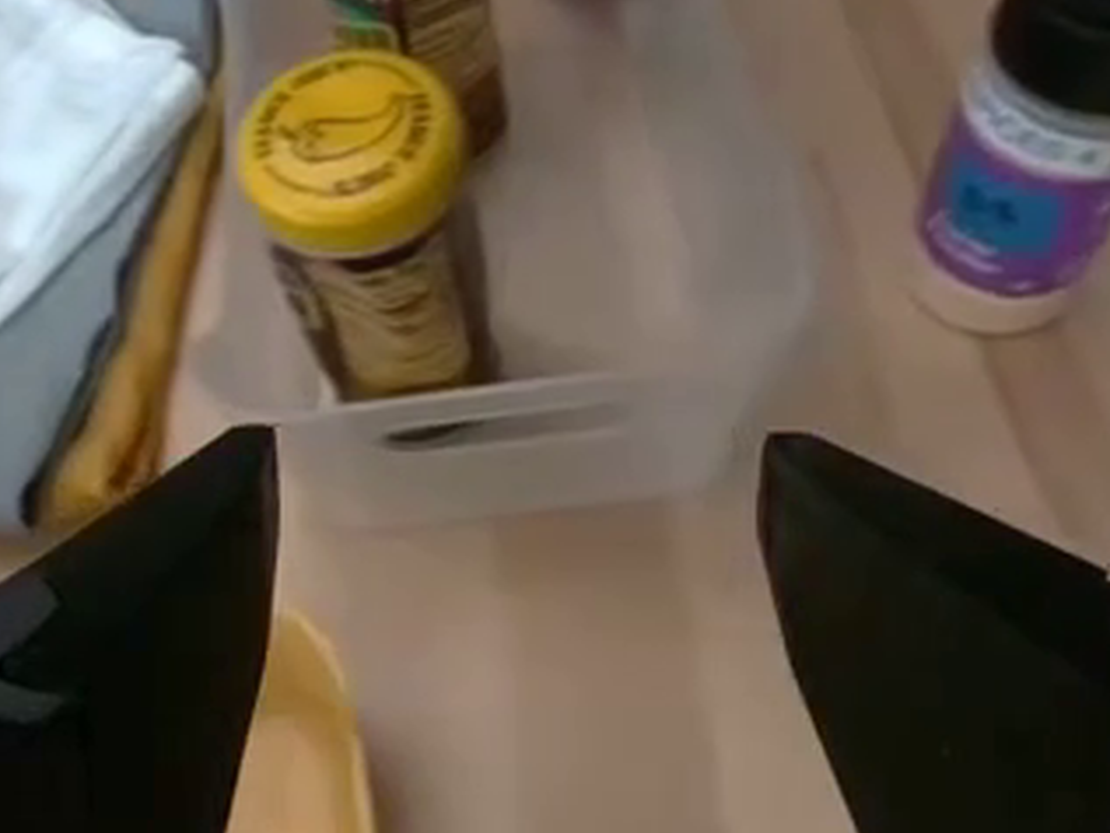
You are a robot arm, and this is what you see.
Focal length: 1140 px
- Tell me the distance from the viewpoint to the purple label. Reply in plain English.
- Depth: 10.9 inches.
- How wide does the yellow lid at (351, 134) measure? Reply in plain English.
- Around 1.9 inches, I'd say.
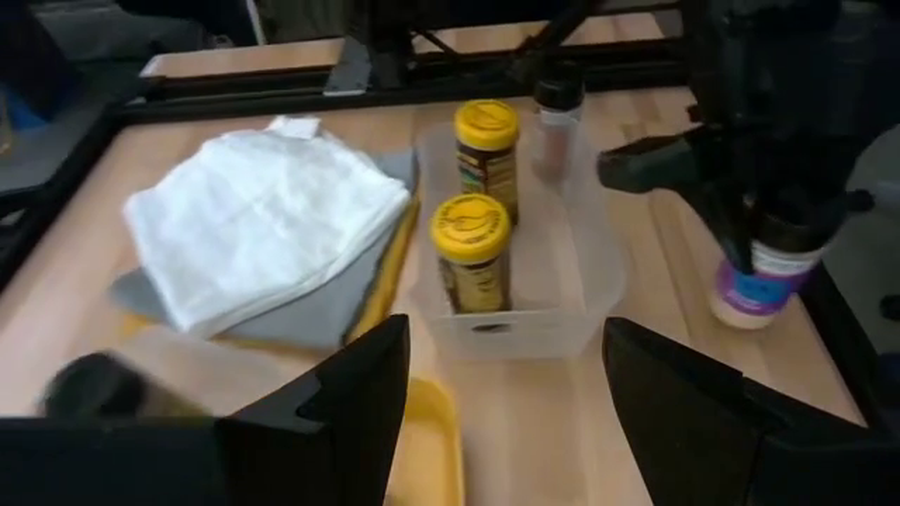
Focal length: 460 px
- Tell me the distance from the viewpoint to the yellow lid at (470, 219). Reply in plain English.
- Depth: 11.2 inches.
